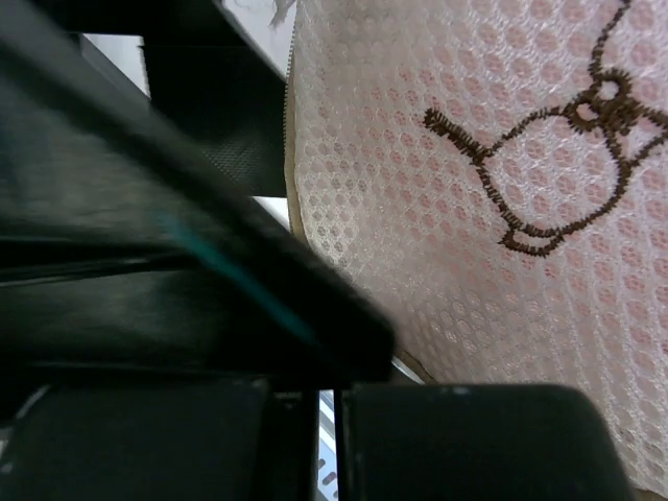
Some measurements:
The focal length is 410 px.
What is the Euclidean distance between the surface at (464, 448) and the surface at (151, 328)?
roughly 2.0 inches
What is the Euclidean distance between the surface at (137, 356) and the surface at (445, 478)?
roughly 2.1 inches
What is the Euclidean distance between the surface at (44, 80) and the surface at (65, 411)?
roughly 1.4 inches
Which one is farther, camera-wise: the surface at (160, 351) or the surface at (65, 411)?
the surface at (160, 351)
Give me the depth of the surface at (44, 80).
roughly 1.7 inches
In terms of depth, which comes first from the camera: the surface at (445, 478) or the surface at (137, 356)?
the surface at (445, 478)
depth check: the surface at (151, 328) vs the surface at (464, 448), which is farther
the surface at (151, 328)
